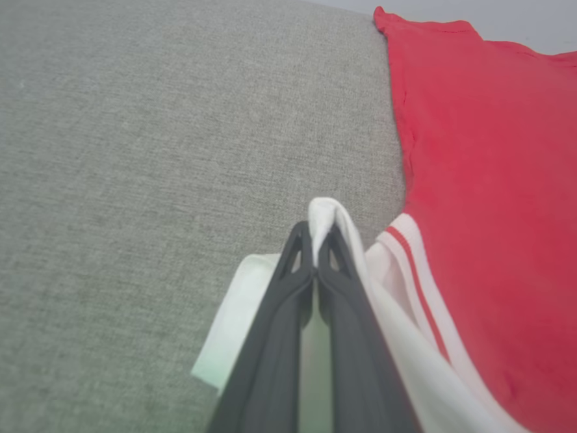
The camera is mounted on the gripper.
Query: I need the actual distance from the garment at (561, 231) to the spot at (19, 235), not the on-screen one. Use mm. A rough figure will do.
Result: 242 mm
Query: Does the spot at (19, 235) or the spot at (368, 85) sit farther from the camera?
Result: the spot at (368, 85)
Query: quick check: the spot at (368, 186) or the spot at (12, 422) closer to cam?
Result: the spot at (12, 422)
Query: Determine the distance from the spot at (52, 250) to the spot at (512, 244). Use mm. A rough figure will do.
Result: 191 mm
Query: Depth of the garment at (561, 231) from the viewer in mm? A rough figure will do.
Result: 144 mm
Query: Along the viewing direction, how far away is the spot at (512, 244) in mm? A rough figure will do.
Result: 135 mm
Query: How far is the spot at (52, 250) from where the picture was taken in mm? A rough figure will do.
Result: 126 mm
Query: Where along the depth axis is the spot at (277, 214), counting from the camera in mm? A rough figure will do.
Result: 140 mm
